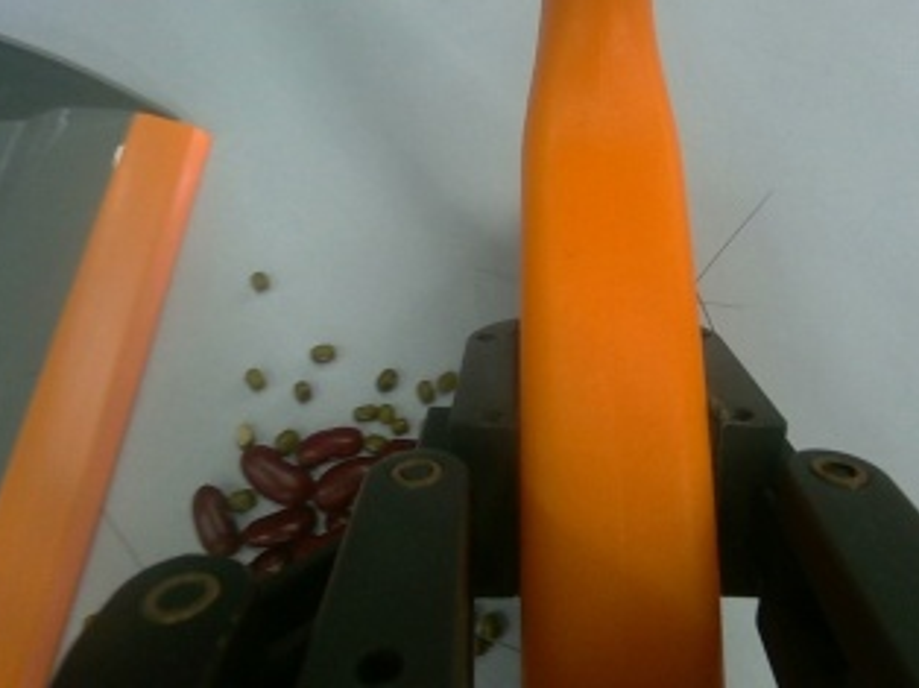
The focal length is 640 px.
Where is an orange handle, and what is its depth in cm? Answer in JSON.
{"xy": [616, 475], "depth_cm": 7.3}
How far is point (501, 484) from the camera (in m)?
0.078
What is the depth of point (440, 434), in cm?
8.6
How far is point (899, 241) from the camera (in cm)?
16.3
